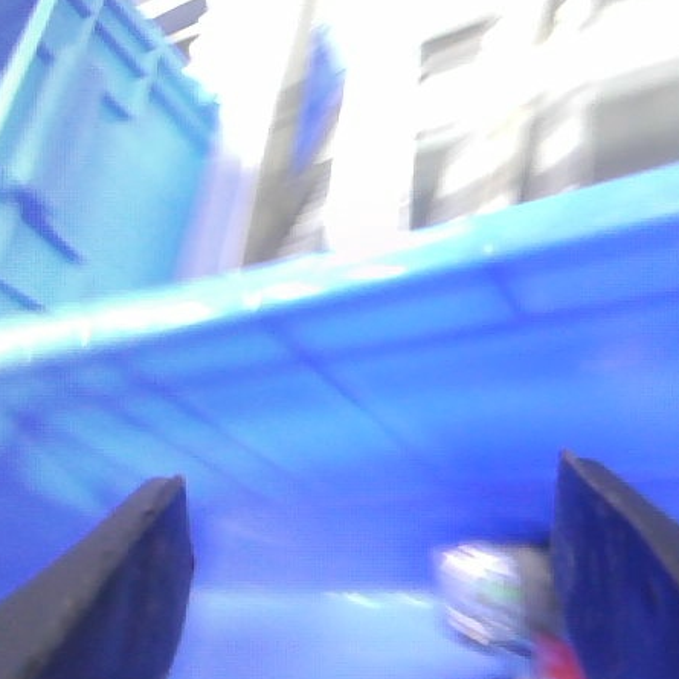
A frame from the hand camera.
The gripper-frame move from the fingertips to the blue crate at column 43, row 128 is 0.170 m left, 0.024 m up and 0.310 m forward.
